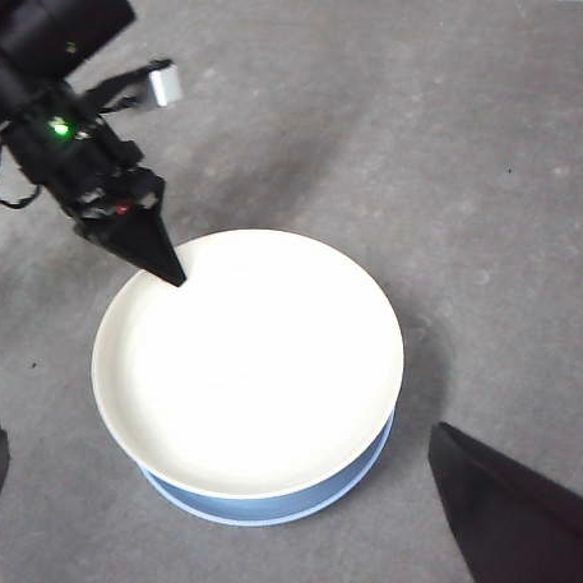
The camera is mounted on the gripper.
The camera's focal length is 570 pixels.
Input: Let me know the depth of the white plate located at x=253, y=365.
Output: 393 mm.
Input: Does the white plate located at x=253, y=365 stretch wider than 400 mm? Yes or no?
Output: No.
Input: Estimate depth: the blue plate located at x=309, y=501.
Output: 356 mm.
